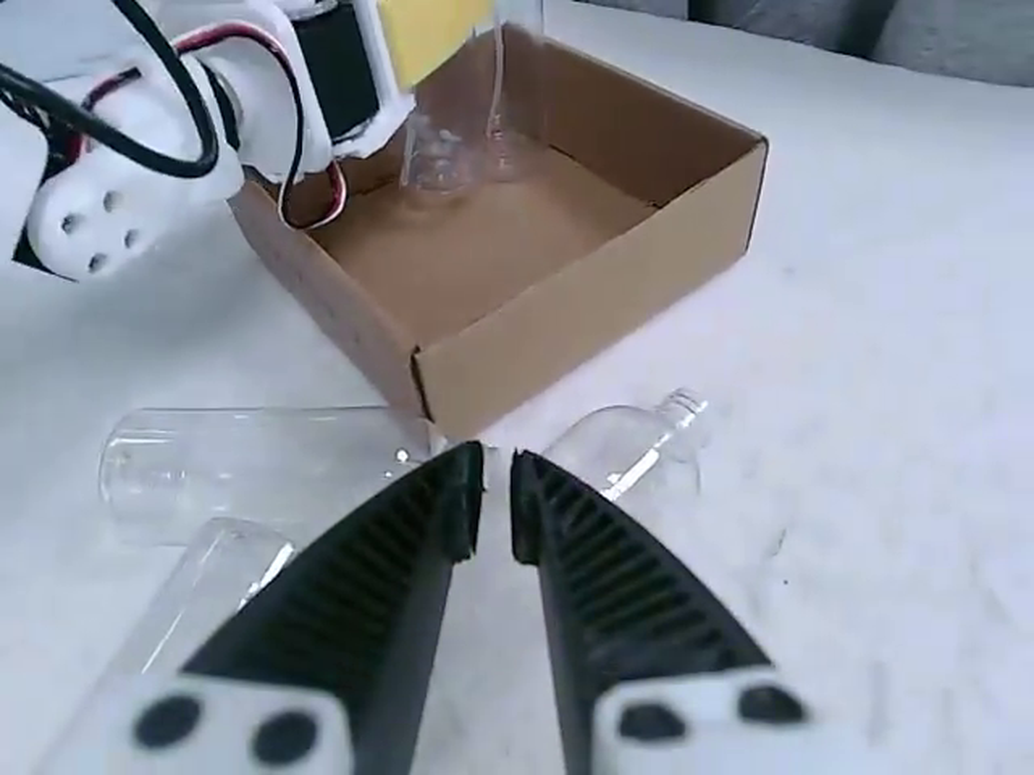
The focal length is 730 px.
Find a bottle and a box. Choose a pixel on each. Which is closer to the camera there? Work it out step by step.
Bottle: at (634, 452), depth ≈ 24.1 cm
Box: at (464, 305), depth ≈ 29.9 cm
Compare the depths: 24.1 < 29.9
Closer to the camera: bottle
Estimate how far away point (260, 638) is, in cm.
8.7
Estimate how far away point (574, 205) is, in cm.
33.5
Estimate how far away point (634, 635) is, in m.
0.091
